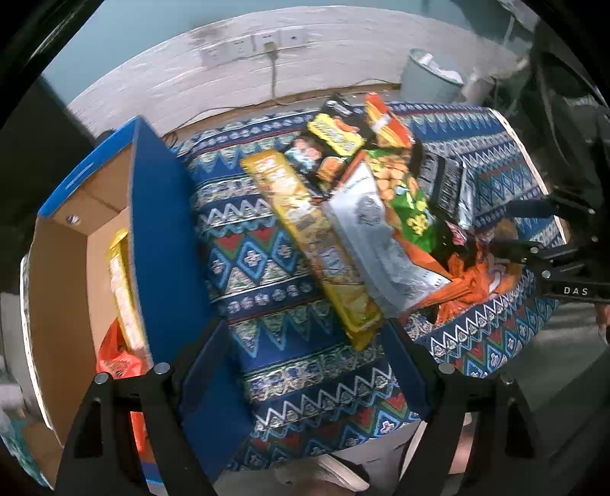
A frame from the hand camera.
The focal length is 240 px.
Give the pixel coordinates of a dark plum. No dark plum in this image
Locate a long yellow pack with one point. [312, 235]
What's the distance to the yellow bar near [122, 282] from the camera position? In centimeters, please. 20.0
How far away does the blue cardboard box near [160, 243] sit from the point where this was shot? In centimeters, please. 15.2
